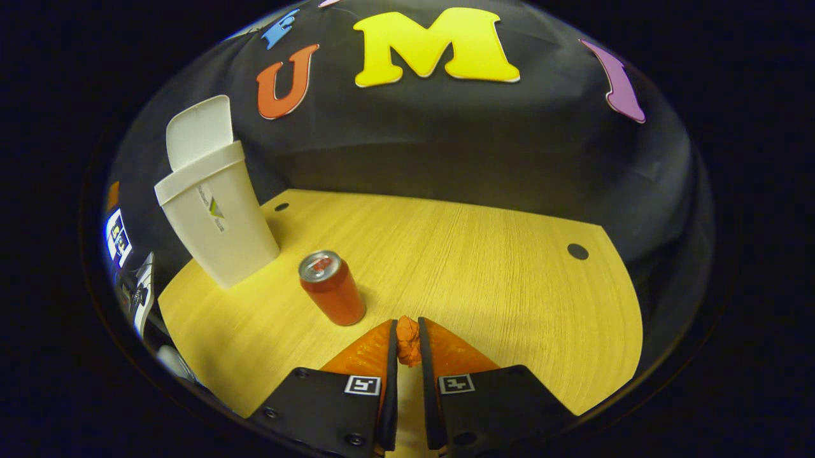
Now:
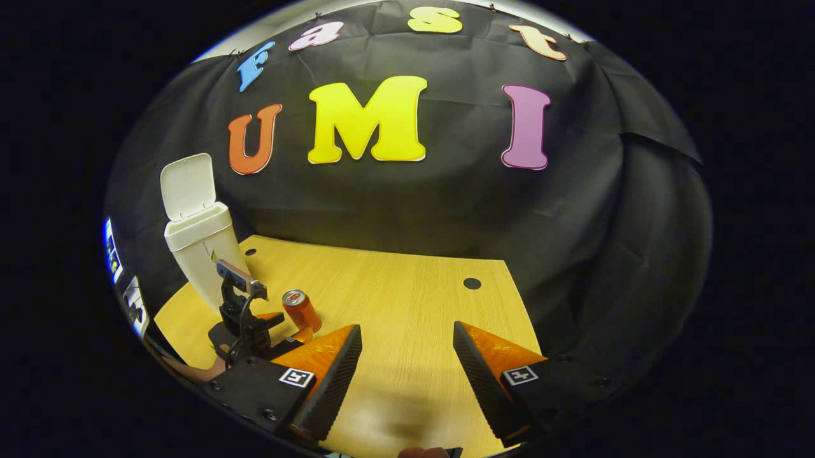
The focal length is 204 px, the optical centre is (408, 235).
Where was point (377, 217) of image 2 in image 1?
[454, 153]
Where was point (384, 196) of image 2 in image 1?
[466, 123]
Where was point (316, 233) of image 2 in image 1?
[366, 179]
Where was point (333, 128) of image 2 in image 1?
[389, 48]
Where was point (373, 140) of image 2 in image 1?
[446, 57]
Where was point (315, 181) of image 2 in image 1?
[365, 108]
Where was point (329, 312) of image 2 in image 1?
[381, 289]
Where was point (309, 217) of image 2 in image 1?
[358, 157]
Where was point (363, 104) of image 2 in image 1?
[425, 26]
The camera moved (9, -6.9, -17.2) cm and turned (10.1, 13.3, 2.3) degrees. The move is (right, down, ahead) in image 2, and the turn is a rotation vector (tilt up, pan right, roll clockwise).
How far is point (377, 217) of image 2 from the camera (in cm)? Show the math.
Match in image 1: (454, 153)
Lens distortion: too large to triangulate
Estimated depth ≈ 62.8 cm
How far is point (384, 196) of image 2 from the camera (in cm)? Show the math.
Match in image 1: (466, 123)
Lens distortion: too large to triangulate
Estimated depth ≈ 58.5 cm
